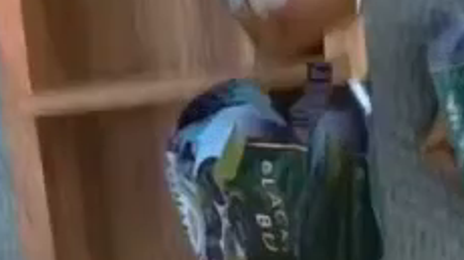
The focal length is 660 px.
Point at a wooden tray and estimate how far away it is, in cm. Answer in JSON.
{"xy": [118, 35], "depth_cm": 17.7}
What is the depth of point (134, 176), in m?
0.179
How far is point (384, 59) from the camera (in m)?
0.176
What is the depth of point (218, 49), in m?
0.172
